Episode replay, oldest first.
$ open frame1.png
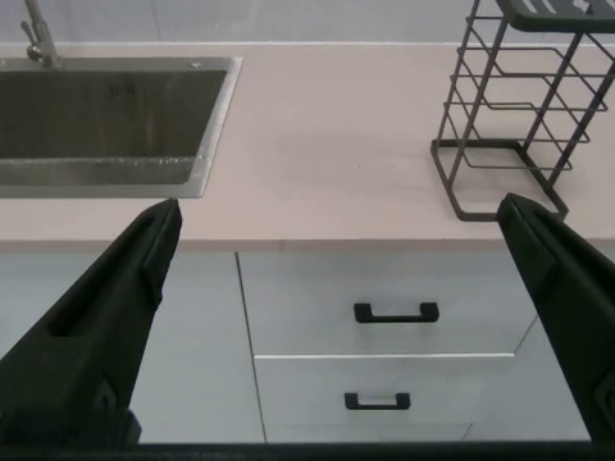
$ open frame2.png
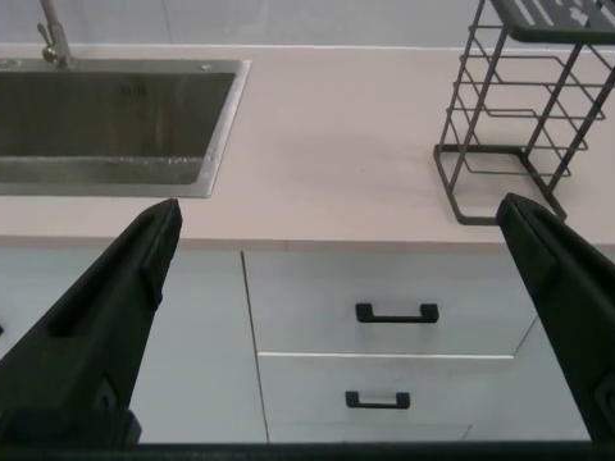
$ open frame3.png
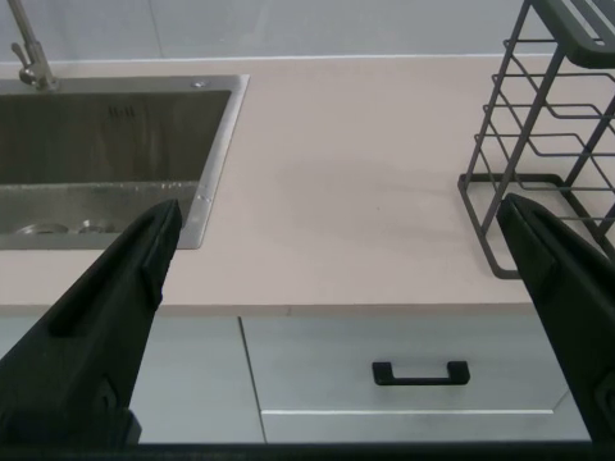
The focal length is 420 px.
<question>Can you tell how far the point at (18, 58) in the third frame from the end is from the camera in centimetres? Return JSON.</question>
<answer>{"estimate_cm": 75.3}</answer>
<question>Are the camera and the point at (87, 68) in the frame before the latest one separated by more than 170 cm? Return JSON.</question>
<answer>{"estimate": false}</answer>
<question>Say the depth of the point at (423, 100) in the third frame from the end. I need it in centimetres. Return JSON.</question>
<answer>{"estimate_cm": 63.7}</answer>
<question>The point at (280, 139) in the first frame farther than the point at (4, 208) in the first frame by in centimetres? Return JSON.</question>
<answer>{"estimate_cm": 10.6}</answer>
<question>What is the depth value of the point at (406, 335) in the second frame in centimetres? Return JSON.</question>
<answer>{"estimate_cm": 53.8}</answer>
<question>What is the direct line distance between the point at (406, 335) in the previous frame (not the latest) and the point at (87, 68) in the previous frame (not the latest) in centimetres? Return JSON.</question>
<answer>{"estimate_cm": 69.2}</answer>
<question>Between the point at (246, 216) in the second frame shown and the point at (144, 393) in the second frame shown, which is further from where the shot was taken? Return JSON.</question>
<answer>{"estimate": "point at (144, 393) in the second frame shown"}</answer>
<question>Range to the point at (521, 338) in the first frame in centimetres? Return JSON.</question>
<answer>{"estimate_cm": 54.5}</answer>
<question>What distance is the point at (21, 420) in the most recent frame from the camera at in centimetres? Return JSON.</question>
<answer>{"estimate_cm": 6.4}</answer>
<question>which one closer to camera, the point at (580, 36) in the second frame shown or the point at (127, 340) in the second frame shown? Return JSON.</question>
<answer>{"estimate": "point at (127, 340) in the second frame shown"}</answer>
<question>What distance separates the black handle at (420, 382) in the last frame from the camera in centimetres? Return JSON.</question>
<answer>{"estimate_cm": 42.1}</answer>
